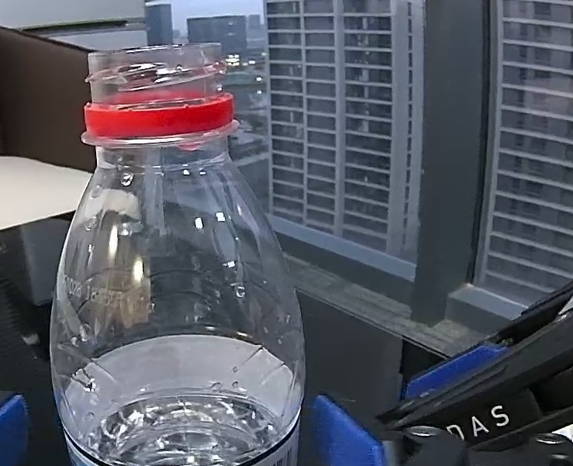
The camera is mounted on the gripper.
Point (162, 13) has a depth from the camera of 181 cm.
The estimated distance from point (195, 123) to point (50, 419) is 24 cm.
Point (536, 175) sits 123 cm from the camera.
The distance between the camera and point (157, 70) comes out to 14 cm.
Compared with point (195, 123), point (265, 62) is farther from the lens by 145 cm.
Point (265, 62) and point (427, 40) sit about 54 cm from each other.
Relative to point (50, 419), point (427, 40) is further back by 88 cm.
